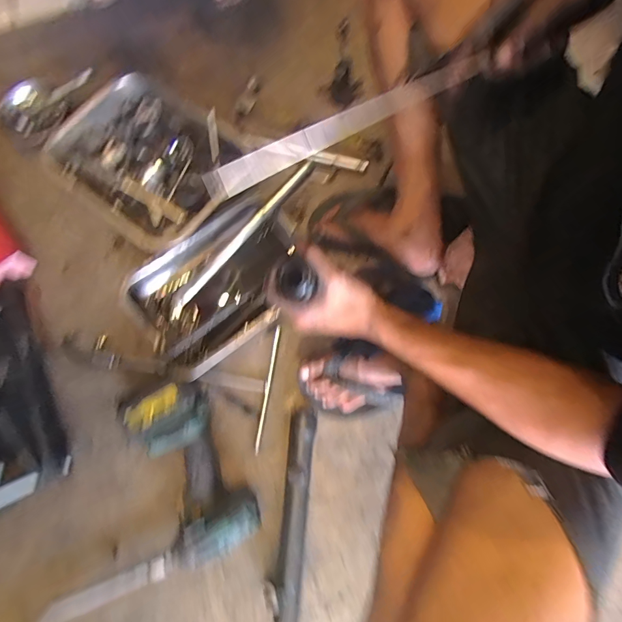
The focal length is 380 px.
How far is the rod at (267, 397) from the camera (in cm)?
63.5
